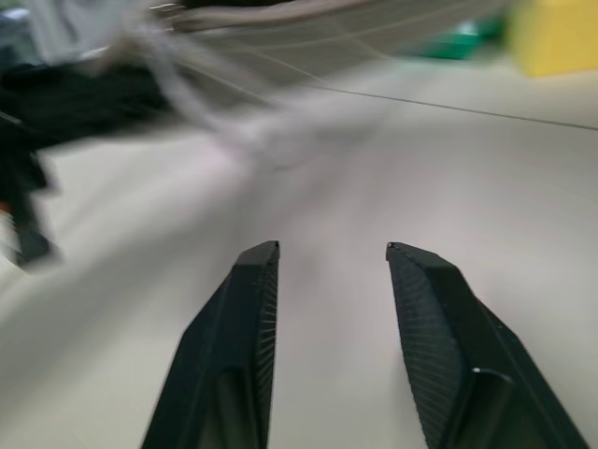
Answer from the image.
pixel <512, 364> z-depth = 60 mm
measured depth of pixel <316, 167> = 252 mm
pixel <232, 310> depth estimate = 67 mm
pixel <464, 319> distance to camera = 64 mm
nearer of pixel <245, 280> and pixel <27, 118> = Pixel <245, 280>
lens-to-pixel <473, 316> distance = 65 mm
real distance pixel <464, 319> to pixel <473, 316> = 2 mm
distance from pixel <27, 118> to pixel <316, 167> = 162 mm
